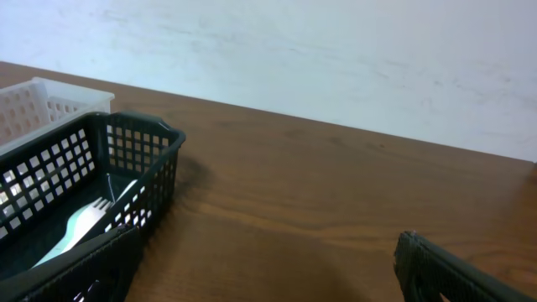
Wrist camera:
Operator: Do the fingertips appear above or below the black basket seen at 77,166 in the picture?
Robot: below
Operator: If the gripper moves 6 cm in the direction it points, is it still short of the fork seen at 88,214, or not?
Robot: yes
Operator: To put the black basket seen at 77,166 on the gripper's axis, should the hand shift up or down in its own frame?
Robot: down
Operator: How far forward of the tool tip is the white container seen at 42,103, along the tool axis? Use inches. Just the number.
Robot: 11.5
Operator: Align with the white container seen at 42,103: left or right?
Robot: left
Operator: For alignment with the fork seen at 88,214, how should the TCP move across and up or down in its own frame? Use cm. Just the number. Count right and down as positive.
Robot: [-18.6, 10.7]
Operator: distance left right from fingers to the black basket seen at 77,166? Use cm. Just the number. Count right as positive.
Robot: -21.7
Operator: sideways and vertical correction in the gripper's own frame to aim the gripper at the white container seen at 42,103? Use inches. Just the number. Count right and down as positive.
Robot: [-12.3, 1.0]
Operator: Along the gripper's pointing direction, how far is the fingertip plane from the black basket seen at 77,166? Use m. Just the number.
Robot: 0.200
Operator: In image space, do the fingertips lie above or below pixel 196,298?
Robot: above
